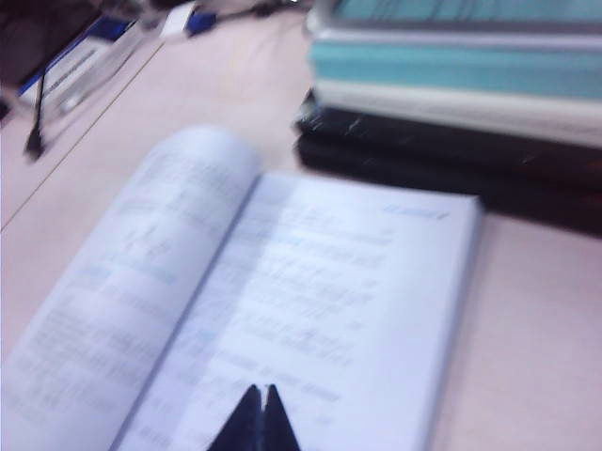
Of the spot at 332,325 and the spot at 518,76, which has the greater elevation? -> It's the spot at 518,76.
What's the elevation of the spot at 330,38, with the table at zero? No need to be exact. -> It's 0.10 metres up.
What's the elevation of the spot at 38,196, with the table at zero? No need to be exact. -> It's 0.00 metres up.
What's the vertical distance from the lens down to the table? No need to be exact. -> The camera is at 0.28 metres.
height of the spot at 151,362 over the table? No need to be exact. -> Its height is 0.03 metres.
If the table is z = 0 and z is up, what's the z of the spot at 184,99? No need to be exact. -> It's 0.00 metres up.
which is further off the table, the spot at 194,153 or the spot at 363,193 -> It's the spot at 194,153.
